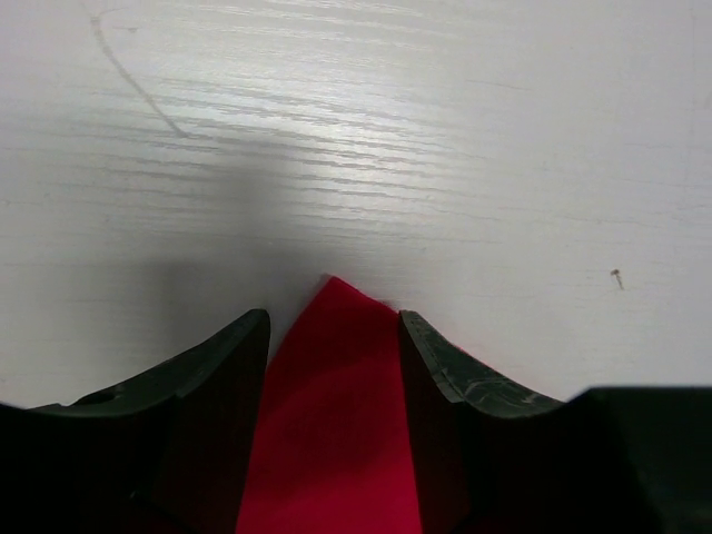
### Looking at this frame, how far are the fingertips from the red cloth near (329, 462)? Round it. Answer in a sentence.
The straight-line distance between the gripper tips and the red cloth near (329, 462) is 6 cm.

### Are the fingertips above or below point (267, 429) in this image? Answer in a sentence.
In the image, the fingertips are above point (267, 429).

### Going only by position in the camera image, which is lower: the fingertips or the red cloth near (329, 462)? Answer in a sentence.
The red cloth near (329, 462) is lower in the camera image.

